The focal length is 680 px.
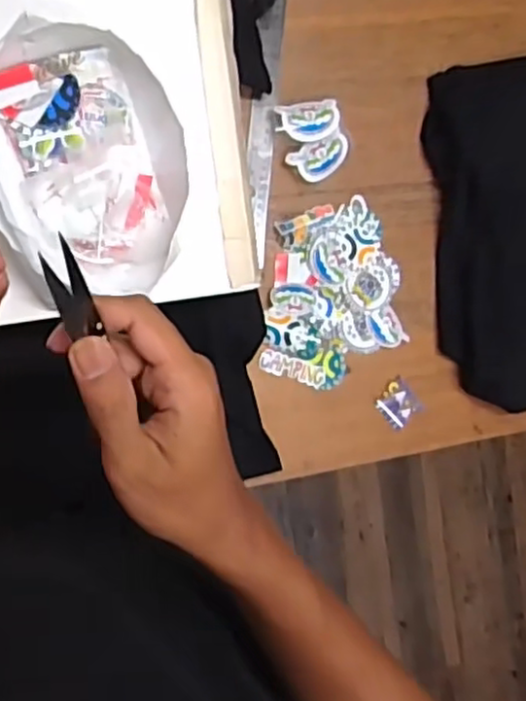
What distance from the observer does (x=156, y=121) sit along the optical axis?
0.526m

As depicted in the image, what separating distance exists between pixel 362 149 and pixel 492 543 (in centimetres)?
130.5

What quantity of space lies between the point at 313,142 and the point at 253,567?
53.0 centimetres

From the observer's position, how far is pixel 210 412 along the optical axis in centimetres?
31.1

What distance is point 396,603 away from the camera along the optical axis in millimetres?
1715

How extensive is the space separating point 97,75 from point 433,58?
441 mm

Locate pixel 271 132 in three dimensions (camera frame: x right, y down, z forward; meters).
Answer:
(0.004, -0.227, 0.741)

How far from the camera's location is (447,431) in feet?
2.717

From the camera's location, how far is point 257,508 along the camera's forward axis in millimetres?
361

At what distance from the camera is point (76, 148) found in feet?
1.689

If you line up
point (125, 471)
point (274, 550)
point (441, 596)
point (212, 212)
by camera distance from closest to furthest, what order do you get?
1. point (125, 471)
2. point (274, 550)
3. point (212, 212)
4. point (441, 596)

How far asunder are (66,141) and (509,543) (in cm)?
163.4

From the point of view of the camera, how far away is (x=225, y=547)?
1.076 feet

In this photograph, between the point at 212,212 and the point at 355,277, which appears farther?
the point at 355,277

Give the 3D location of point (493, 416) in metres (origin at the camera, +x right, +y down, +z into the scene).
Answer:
(0.260, 0.080, 0.838)

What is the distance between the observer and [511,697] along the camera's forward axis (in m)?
1.845

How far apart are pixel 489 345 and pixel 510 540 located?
116.2cm

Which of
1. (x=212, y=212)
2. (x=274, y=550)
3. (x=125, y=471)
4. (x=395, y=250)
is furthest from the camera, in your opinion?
(x=395, y=250)

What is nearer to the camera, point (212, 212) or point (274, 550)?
point (274, 550)

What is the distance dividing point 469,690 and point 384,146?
1.523 metres

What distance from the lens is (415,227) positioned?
2.653 feet

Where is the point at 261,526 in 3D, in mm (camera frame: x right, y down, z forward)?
(-2, 93, 355)

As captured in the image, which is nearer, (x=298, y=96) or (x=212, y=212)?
(x=212, y=212)
